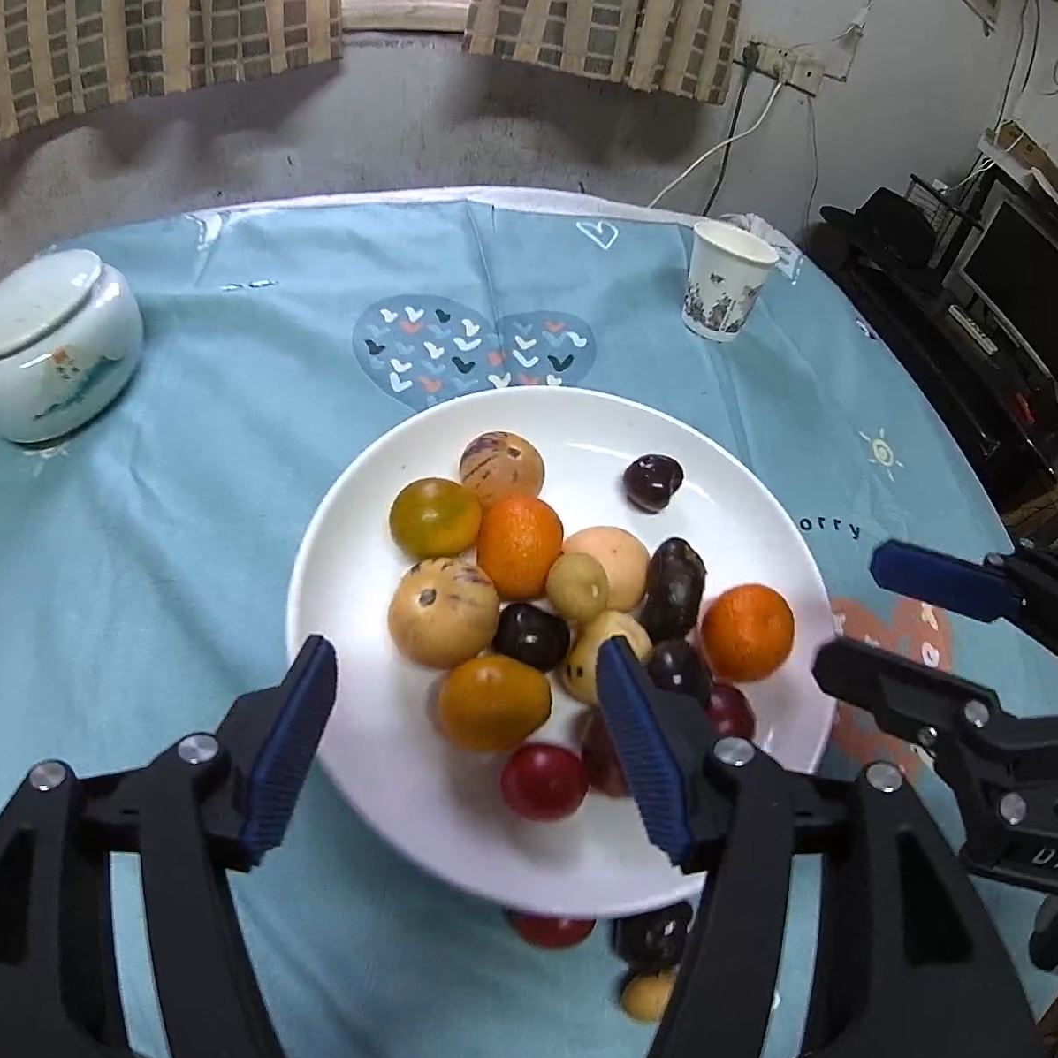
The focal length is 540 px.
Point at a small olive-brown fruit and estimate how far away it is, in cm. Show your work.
Position in the image: (577, 581)
Edge pixels: (553, 563), (602, 612)
Size in the image = √((602 - 553)² + (612 - 563)²) = 69 px
Actual size ≈ 2.8 cm
Distance from the camera = focal length × actual size / size in the image = 540 × 2.8 / 69 = 21.9 cm
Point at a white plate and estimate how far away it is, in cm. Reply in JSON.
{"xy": [730, 490], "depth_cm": 27.4}
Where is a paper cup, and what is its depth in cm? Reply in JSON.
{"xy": [726, 292], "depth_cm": 35.6}
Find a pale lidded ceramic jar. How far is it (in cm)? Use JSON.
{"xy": [54, 345], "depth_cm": 23.7}
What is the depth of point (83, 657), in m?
0.208
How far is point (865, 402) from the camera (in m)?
0.361
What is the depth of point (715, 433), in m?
0.330
